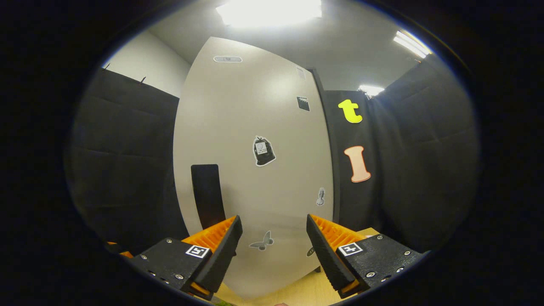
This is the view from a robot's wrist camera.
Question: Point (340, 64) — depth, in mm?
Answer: 1463 mm

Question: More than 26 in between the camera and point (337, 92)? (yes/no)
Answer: yes

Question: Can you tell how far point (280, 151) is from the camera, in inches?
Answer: 9.1 in

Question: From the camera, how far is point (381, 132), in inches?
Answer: 30.6 in

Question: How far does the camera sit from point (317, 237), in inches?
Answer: 3.9 in

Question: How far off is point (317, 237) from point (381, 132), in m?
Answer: 1.073 m

